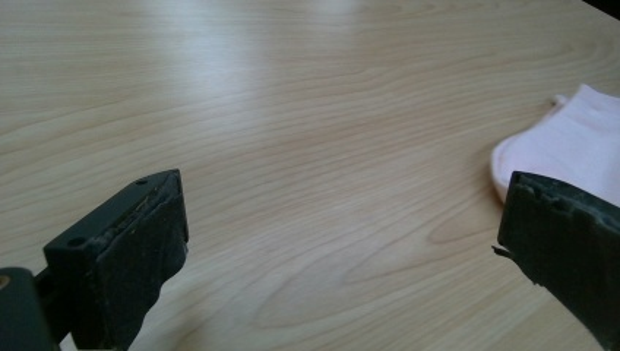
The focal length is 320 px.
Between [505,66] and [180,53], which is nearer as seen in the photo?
[180,53]

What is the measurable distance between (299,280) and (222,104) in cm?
10.9

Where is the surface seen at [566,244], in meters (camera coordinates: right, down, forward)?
(0.056, 0.015, 0.069)

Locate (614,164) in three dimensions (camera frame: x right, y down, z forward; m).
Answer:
(0.200, -0.007, 0.207)

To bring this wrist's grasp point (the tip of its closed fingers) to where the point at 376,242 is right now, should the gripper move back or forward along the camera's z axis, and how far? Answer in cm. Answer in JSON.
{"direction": "forward", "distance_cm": 3.1}

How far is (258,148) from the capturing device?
0.544 ft

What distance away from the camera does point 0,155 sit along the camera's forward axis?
0.134 m

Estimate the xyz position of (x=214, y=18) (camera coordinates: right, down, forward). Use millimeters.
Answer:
(-73, -119, 239)

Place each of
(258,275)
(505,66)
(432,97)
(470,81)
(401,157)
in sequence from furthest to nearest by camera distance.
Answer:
(505,66) → (470,81) → (432,97) → (401,157) → (258,275)

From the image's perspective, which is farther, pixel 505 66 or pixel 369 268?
pixel 505 66

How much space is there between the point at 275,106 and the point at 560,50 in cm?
34.6

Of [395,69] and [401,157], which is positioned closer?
[401,157]

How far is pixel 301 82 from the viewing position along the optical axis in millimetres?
209

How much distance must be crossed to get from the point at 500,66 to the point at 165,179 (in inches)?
12.32

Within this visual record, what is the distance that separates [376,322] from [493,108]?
0.637ft

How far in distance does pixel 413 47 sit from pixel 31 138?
10.62 inches

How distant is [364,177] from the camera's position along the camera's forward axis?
0.168 m

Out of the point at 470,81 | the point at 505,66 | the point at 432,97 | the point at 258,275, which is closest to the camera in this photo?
the point at 258,275

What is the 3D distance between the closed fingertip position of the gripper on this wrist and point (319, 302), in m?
0.043

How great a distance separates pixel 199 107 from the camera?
17.6 cm

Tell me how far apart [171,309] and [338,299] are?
0.061 m

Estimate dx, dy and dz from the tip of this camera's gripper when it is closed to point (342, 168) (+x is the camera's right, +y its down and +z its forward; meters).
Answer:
(0.008, -0.011, 0.056)

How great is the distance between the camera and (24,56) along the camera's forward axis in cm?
17.3

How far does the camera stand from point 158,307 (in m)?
0.110

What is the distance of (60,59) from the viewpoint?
0.582 feet

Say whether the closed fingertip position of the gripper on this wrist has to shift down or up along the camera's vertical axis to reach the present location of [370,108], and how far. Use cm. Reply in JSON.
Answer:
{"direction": "up", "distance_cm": 5.1}

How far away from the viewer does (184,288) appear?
0.116 meters
